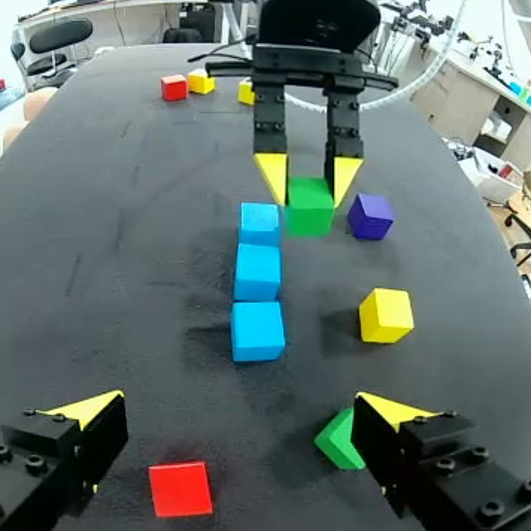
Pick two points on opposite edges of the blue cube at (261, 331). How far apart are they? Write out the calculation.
Real size ≈ 3.2 cm
Edge pixels: (231, 333), (282, 330)
Size in the image = √((282 − 231)² + (333 − 330)²) = 51 px
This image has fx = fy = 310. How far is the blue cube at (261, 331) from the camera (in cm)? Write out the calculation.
Depth = focal length × real size ÷ size in the image = 310 × 3.2 ÷ 51 = 19.5 cm
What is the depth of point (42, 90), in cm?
85.5
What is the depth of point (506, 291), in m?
0.266
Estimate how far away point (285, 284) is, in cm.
24.6
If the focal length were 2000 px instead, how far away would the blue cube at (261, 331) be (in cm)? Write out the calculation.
Depth = focal length × real size ÷ size in the image = 2000 × 3.2 ÷ 51 = 125.5 cm
